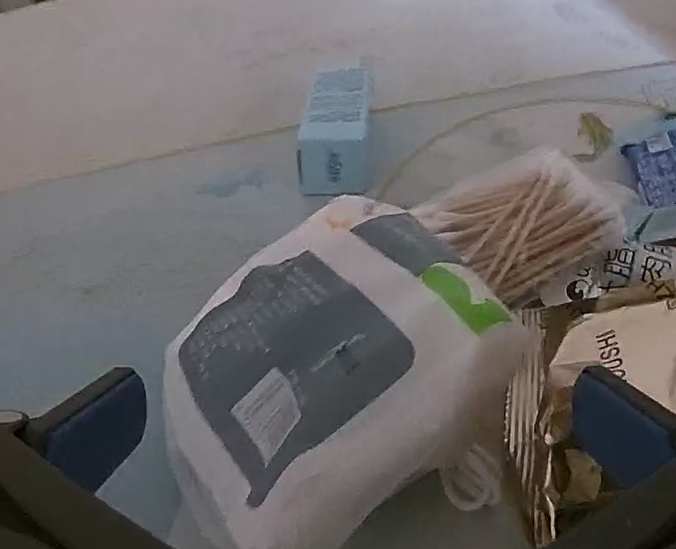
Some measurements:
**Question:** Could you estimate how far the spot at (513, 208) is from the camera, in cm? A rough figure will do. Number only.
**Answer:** 26

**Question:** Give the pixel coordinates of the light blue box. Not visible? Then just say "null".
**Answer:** (334, 129)

